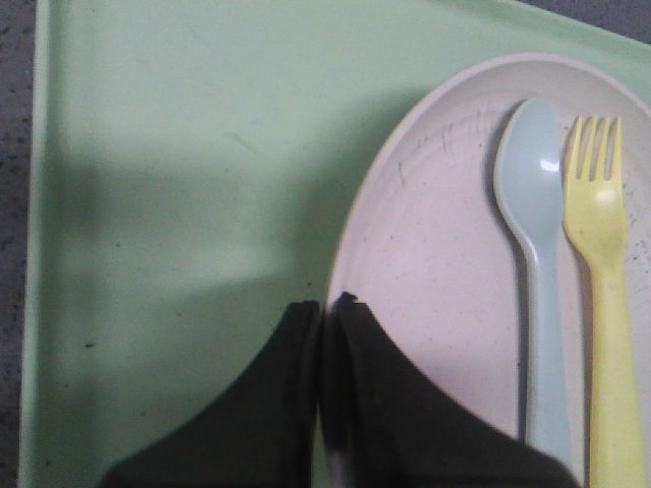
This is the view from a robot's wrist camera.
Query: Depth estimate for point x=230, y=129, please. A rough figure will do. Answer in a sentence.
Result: Point x=230, y=129 sits about 7 in away.
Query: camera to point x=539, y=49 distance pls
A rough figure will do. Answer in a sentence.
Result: I'd say 10 in.
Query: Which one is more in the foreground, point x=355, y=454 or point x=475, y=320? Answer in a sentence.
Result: Point x=355, y=454 is nearer the lens.
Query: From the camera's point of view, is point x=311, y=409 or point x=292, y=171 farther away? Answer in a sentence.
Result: It would be point x=292, y=171.
